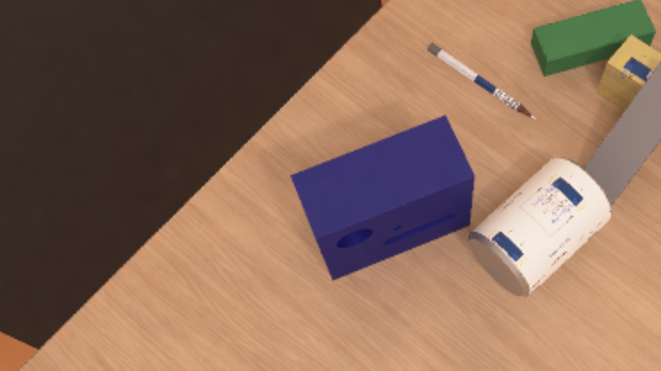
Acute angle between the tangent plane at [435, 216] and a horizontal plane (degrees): 88°
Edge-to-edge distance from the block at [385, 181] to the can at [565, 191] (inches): 0.6 in
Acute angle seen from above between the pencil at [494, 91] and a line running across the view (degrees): 41°
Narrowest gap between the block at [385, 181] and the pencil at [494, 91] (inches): 3.6 in
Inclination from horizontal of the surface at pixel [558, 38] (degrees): 0°
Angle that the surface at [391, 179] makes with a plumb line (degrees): 90°
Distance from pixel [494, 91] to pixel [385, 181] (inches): 7.9 in
